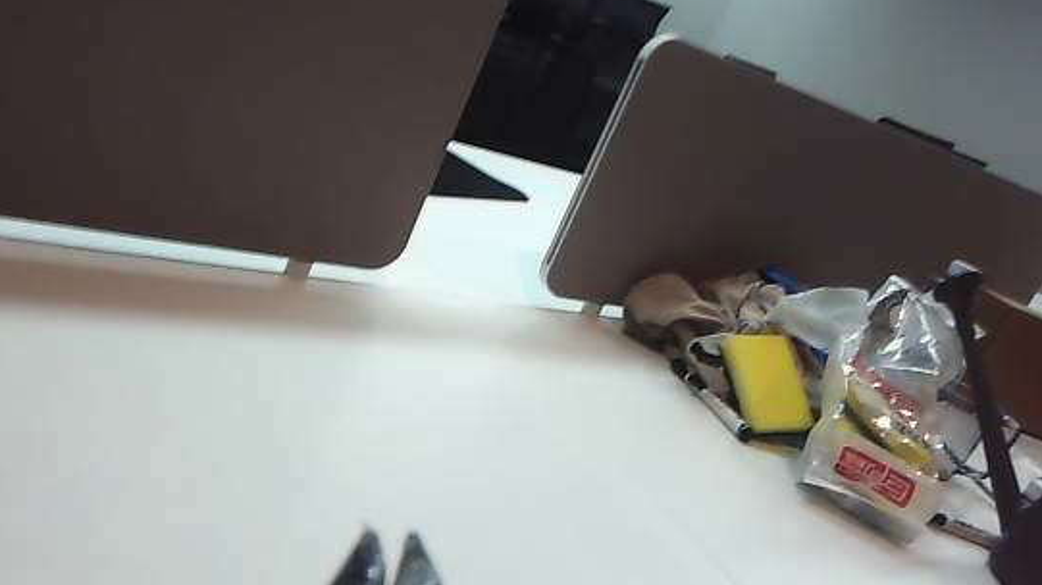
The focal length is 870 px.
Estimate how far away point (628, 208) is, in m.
1.01
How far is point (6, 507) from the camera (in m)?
0.45
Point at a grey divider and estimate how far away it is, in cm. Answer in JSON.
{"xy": [122, 24], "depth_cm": 65.4}
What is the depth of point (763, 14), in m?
4.90
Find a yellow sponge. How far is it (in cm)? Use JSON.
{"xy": [759, 360], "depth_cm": 94.1}
